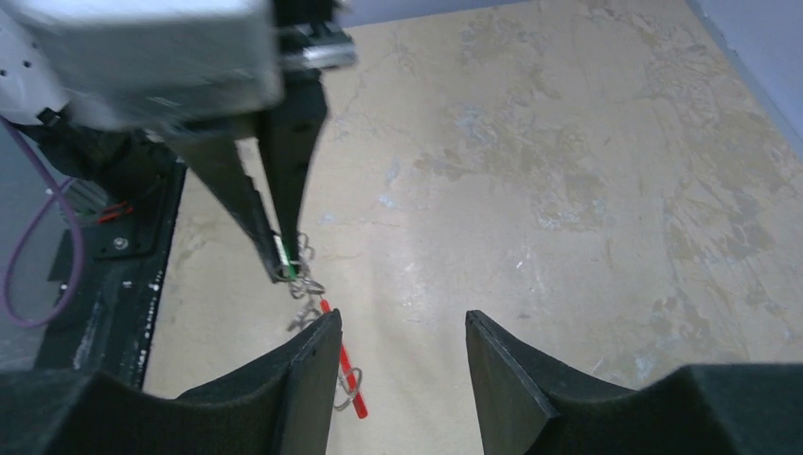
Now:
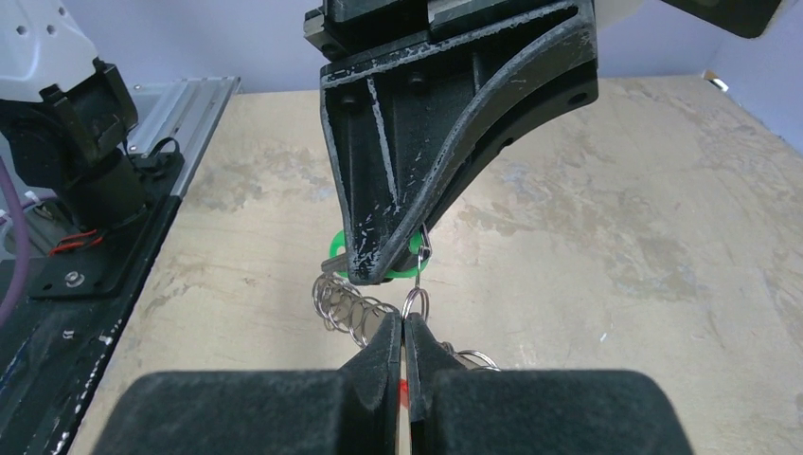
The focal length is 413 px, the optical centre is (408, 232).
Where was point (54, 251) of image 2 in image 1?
[100, 221]
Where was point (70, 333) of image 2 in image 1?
[128, 283]
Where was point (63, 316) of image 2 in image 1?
[120, 270]
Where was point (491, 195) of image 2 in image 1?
[444, 142]
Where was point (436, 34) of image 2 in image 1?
moved
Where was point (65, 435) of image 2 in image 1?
[144, 352]
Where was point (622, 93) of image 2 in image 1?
[585, 13]
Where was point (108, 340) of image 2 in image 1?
[155, 287]
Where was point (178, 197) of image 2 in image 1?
[183, 164]
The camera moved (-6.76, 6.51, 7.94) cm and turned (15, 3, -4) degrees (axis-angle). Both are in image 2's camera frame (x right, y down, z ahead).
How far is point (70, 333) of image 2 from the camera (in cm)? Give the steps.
Match in image 1: (128, 283)
Lens distortion: small
With the camera's turn undone = (128, 283) rotated by (-15, -3, 4) degrees = (68, 380)
Disparity in y = 380 − 333 = 47 px
Pixels from centre = 380 − 232 = 148 px
Depth = (focal length × move down − pixels from centre × move ahead) / disparity = (413 × 6.51 − 148 × 7.94) / 47 = (2688.63 − 1175.12) / 47 = 1513.51 / 47 = 32.2 cm
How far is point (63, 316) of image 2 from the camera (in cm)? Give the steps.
Match in image 1: (120, 270)
Lens distortion: small
With the camera's turn undone = (120, 270) rotated by (-15, -3, 4) degrees = (63, 365)
Disparity in y = 365 − 316 = 49 px
Pixels from centre = 365 − 232 = 133 px
Depth = (focal length × move down − pixels from centre × move ahead) / disparity = (413 × 6.51 − 133 × 7.94) / 49 = (2688.63 − 1056.02) / 49 = 1632.61 / 49 = 33.3 cm
